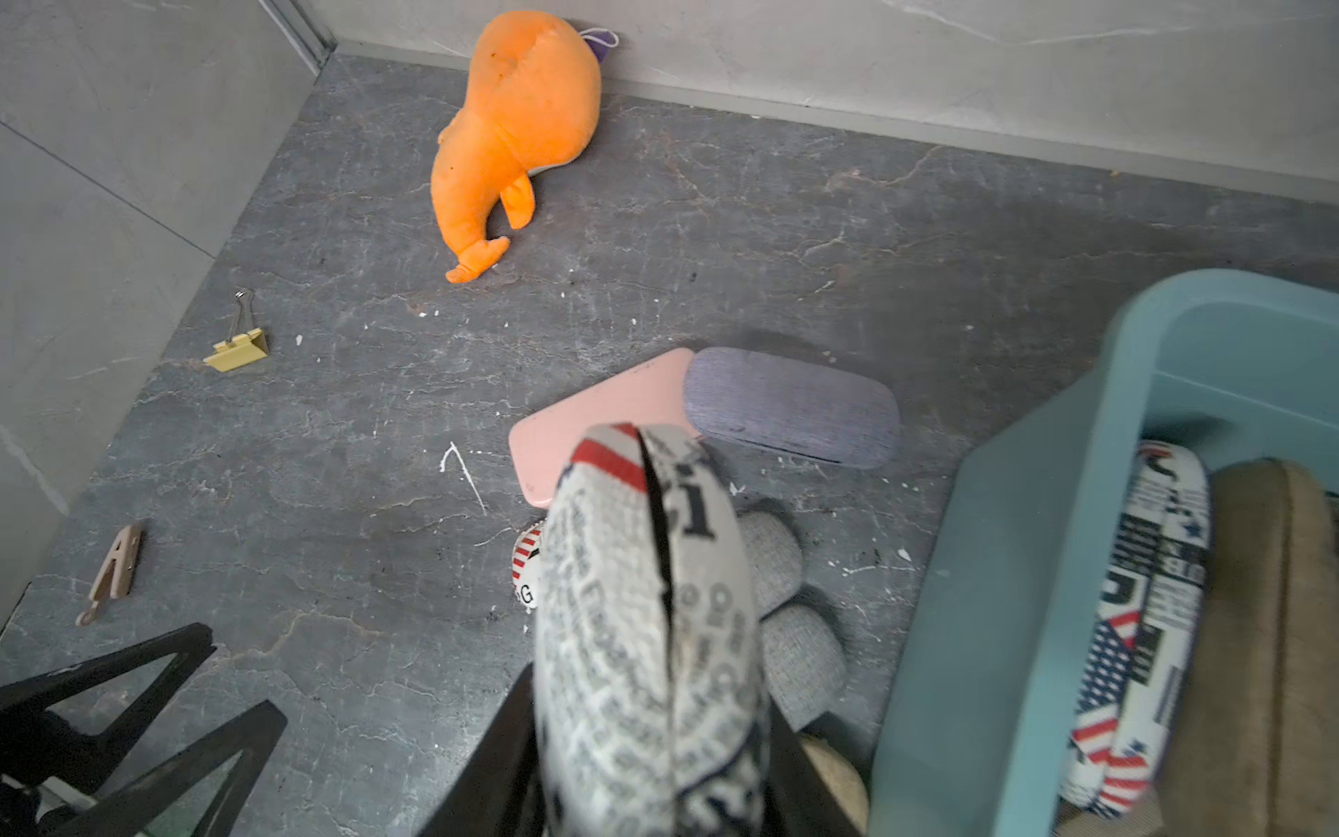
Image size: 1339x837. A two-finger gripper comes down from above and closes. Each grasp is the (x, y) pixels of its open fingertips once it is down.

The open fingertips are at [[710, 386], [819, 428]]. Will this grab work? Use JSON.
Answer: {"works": false, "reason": "too_narrow"}

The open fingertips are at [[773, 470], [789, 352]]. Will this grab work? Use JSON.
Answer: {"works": true}

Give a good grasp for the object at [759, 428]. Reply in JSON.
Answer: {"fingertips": [[783, 471], [794, 356]]}

